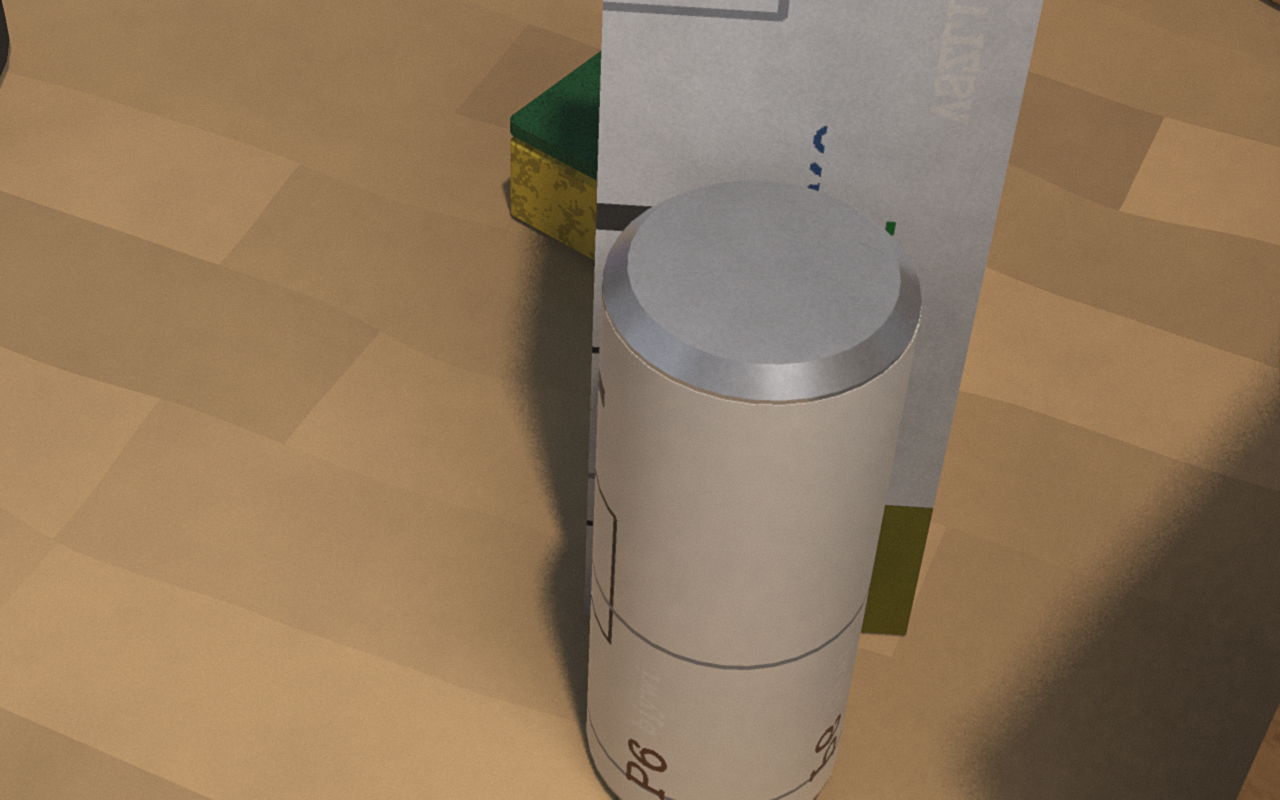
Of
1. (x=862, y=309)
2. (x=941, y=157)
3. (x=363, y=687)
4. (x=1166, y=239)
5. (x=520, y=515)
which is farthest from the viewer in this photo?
(x=1166, y=239)

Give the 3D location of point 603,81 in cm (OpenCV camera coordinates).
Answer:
(-0.6, -5.4, 34.6)

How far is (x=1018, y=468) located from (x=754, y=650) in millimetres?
145

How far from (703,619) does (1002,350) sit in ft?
0.603

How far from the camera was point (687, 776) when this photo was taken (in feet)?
1.295

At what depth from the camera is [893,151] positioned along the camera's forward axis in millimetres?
354

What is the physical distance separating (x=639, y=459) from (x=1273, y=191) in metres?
0.293

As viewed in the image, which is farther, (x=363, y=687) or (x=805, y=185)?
(x=363, y=687)

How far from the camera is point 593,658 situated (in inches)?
15.70

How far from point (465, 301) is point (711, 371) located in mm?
210

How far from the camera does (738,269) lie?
334 millimetres

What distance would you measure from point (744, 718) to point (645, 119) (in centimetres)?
11.3

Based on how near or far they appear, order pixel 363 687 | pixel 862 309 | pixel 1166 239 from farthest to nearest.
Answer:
pixel 1166 239, pixel 363 687, pixel 862 309

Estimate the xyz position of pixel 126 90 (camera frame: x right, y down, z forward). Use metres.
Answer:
(-0.146, -0.088, 0.576)

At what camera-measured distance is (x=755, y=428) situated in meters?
0.323

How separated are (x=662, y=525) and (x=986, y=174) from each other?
0.275ft

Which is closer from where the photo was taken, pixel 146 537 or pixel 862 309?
pixel 862 309

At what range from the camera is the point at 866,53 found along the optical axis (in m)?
0.340

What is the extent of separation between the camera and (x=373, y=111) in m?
0.574

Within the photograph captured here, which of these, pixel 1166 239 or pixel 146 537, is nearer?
pixel 146 537

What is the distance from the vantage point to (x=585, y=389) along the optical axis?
19.72 inches

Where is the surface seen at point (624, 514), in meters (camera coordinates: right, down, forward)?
(-0.003, 0.020, 0.354)

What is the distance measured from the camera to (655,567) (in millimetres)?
356
